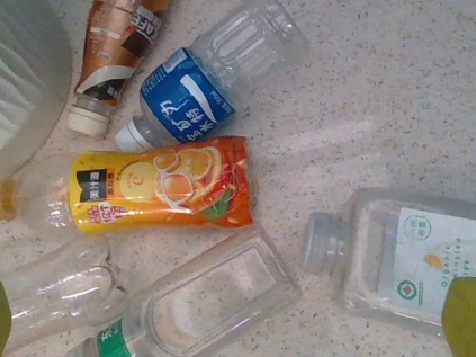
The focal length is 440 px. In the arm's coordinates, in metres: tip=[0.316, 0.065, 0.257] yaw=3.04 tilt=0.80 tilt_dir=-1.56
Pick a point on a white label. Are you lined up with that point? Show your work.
White label: pixel (441, 257)
Spot straight below the gripper: (259, 295)
Error right in the image ≈ 0.112 m
Error up in the image ≈ 0.021 m
Image right, in the arm's axes = (cos(yaw), sin(yaw)) = (cos(3.04), sin(3.04)) = (-0.995, 0.101)
Image up, in the arm's axes = (-sin(yaw), cos(yaw)) = (-0.101, -0.995)
Move = error right × image right + error up × image up = 0.112 × (-0.995, 0.101) + 0.021 × (-0.101, -0.995) = (-0.114, -0.010) m
Goal = tip + move = (0.316, 0.065) + (-0.114, -0.010) = (0.202, 0.055) m
Distance to move = √((-0.114)² + (-0.010)²) = 0.114 m
Lined up (within 0.02 m)? 0.114 ≥ 0.02, so no
